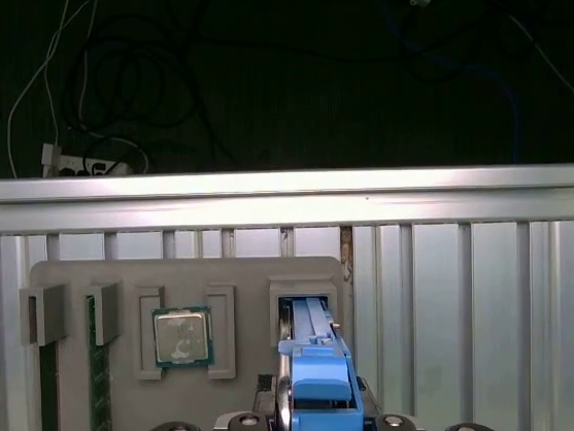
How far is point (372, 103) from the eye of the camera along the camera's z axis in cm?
111.1

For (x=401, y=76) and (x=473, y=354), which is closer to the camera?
(x=473, y=354)

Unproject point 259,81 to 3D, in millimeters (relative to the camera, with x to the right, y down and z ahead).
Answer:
(-75, -358, 1109)

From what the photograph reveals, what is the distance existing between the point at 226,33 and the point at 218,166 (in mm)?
357

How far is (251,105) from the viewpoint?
43.67 inches

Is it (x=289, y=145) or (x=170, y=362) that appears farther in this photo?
(x=289, y=145)

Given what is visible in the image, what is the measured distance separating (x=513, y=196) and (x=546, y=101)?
3.441ft

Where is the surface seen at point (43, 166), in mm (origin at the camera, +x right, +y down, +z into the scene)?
(-654, -131, 1092)

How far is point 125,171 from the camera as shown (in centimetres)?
111.1

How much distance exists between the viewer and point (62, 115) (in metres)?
1.119

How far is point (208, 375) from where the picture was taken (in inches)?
10.03

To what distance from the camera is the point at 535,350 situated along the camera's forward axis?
10.72 inches

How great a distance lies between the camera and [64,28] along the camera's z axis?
1.124 metres

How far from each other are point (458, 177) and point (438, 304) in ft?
0.284

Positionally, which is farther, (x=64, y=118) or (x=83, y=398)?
(x=64, y=118)

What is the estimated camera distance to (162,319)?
0.829ft

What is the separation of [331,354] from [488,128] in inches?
45.25

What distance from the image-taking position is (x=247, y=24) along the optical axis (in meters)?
1.109

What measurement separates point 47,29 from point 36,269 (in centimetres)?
112.9

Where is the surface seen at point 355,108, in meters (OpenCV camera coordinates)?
(0.183, -0.286, 1.110)

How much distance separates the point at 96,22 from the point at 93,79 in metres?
0.157
